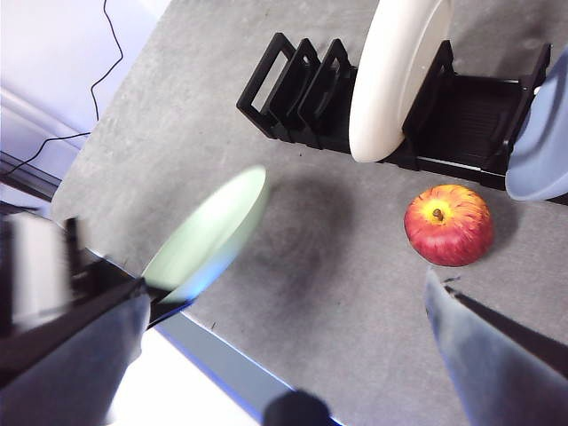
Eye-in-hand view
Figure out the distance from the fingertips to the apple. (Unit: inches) 9.7
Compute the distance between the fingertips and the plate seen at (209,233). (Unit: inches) 13.4
